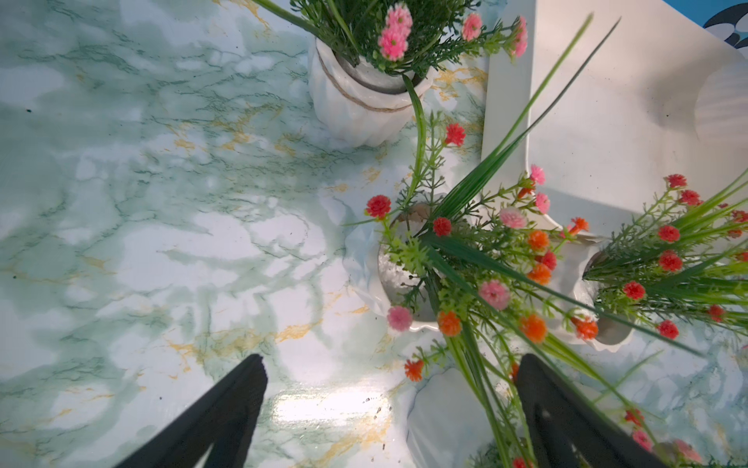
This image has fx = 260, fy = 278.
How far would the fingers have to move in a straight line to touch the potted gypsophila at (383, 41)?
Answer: Estimated at 0.112m.
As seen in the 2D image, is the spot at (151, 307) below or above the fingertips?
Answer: The spot at (151, 307) appears above the fingertips in the 2D image.
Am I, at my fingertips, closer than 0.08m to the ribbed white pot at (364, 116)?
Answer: no
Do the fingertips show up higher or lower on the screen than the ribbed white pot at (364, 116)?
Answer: The fingertips are lower in the photo.
